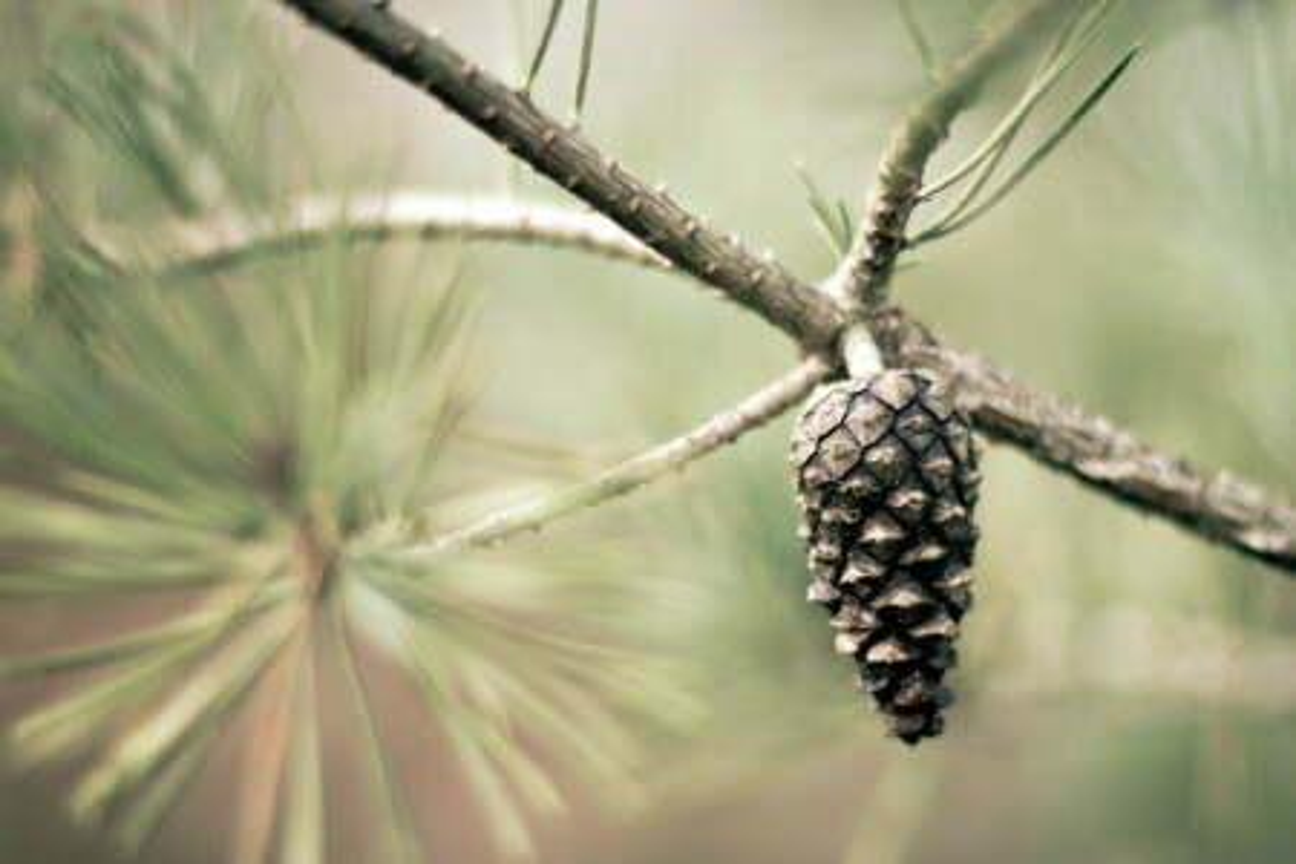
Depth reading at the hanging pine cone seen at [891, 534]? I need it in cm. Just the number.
22.4
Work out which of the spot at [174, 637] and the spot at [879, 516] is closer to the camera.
spot at [879, 516]
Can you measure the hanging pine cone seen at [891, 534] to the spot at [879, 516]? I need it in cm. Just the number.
0.3
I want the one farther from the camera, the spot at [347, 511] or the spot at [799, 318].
spot at [347, 511]
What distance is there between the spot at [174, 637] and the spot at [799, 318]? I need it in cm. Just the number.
11.2
